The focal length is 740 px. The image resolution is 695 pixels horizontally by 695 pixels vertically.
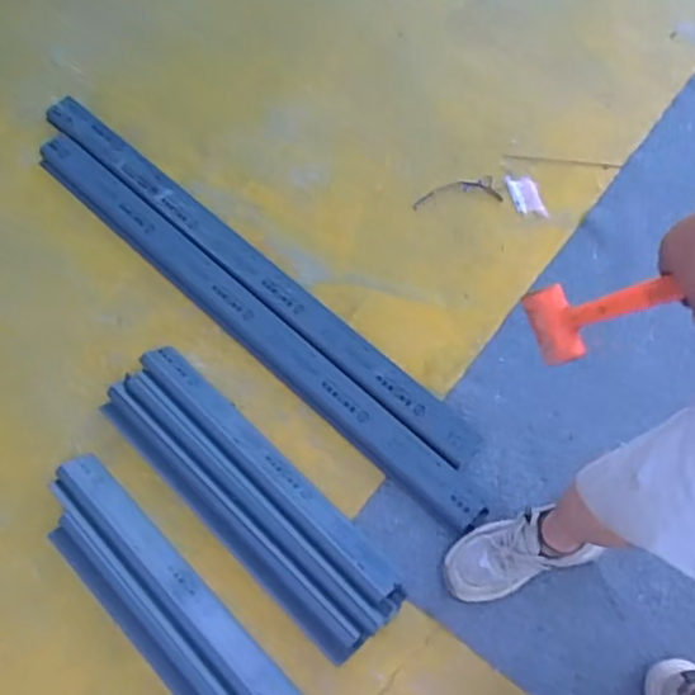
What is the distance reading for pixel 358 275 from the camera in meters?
1.492

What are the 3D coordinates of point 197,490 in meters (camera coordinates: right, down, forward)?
(-0.255, 0.242, 1.253)

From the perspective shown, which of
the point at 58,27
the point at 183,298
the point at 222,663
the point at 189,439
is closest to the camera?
the point at 222,663

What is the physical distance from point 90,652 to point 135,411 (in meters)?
0.396

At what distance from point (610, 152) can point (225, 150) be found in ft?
2.802

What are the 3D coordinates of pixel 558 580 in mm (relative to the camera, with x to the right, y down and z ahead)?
(345, 380, 1205)

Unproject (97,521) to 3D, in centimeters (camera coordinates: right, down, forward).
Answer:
(-41.5, 28.9, 122.3)

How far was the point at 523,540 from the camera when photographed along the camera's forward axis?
3.668 feet

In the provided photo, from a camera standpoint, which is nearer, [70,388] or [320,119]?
[70,388]

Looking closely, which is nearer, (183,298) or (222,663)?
(222,663)

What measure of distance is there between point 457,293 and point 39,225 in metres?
0.822

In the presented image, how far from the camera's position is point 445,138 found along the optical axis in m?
1.625

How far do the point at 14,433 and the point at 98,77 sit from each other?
3.802ft

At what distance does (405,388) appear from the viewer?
4.428 ft

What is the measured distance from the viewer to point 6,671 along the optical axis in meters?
1.158

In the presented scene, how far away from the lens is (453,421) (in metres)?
1.321

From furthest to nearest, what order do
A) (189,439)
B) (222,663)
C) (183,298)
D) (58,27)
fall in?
(58,27), (183,298), (189,439), (222,663)

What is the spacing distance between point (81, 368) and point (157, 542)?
0.377 m

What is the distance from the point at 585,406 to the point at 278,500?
0.570 meters

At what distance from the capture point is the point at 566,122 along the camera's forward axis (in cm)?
163.3

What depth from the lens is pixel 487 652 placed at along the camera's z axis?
3.824ft

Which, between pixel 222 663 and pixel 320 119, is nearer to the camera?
pixel 222 663

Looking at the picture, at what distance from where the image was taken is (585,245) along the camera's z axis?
145.3 centimetres
